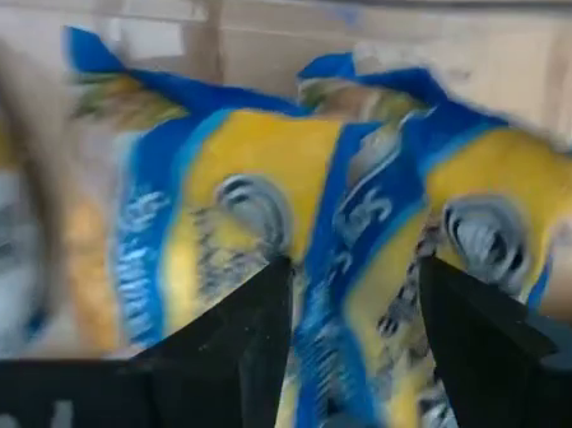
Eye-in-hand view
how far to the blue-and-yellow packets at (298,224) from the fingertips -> Estimated at 21 mm.
